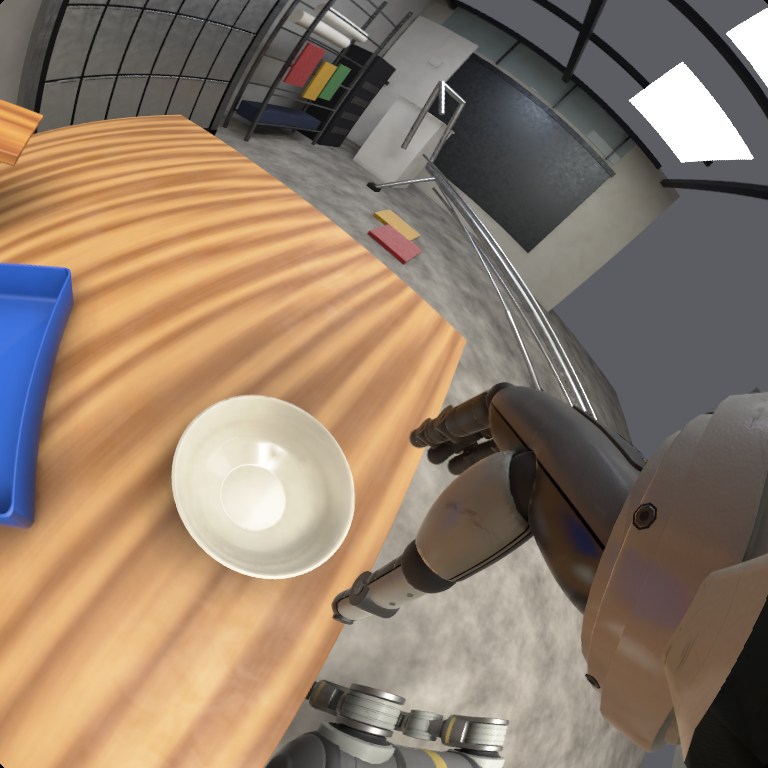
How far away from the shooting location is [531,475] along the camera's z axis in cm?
6.7

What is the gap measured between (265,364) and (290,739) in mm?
1079

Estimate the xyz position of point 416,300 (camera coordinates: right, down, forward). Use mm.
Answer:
(61, -158, 600)

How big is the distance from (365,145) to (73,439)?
4.673 m

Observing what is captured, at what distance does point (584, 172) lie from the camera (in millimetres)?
3585

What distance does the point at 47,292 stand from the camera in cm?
18.5

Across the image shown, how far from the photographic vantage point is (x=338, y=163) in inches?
129.18

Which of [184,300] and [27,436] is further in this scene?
[184,300]

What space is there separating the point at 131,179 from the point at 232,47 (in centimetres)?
254.0

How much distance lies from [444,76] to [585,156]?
8.268 feet

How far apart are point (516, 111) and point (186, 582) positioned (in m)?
5.824

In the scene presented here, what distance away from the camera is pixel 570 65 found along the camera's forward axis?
88.78 inches

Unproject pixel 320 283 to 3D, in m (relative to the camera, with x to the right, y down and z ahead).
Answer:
(-0.093, -0.147, 0.456)

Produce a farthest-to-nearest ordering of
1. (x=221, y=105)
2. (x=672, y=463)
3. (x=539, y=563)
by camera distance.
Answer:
(x=221, y=105) → (x=539, y=563) → (x=672, y=463)

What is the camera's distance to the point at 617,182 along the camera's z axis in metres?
3.438

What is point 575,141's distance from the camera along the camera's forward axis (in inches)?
132.29

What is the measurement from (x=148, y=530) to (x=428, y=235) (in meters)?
3.744

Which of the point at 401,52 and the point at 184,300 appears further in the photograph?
the point at 401,52

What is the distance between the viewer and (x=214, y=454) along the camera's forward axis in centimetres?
22.9

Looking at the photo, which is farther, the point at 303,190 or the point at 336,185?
the point at 336,185

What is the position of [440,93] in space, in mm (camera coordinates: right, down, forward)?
(585, -3008, 2387)

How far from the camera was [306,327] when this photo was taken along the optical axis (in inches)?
15.38

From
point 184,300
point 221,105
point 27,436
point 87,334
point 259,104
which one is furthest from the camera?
point 259,104
